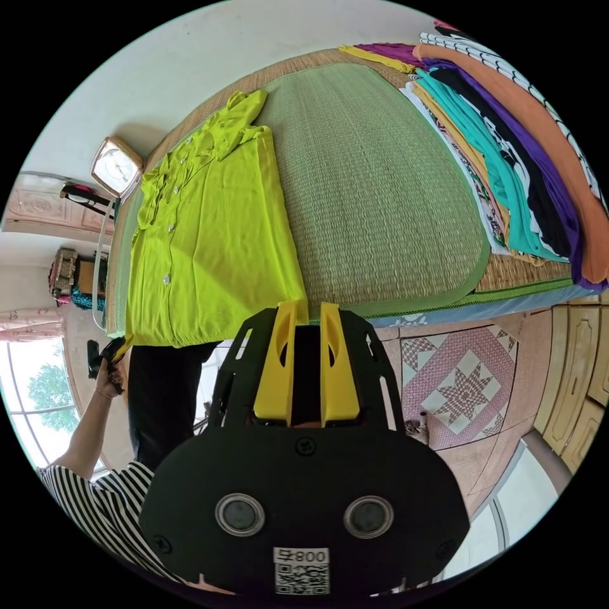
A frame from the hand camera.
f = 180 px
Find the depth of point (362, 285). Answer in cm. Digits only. 18.5
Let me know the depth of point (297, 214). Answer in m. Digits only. 0.214
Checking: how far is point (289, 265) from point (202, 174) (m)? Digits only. 0.368
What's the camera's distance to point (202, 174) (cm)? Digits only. 30.6
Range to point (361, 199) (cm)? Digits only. 18.6
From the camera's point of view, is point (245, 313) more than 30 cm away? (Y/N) N
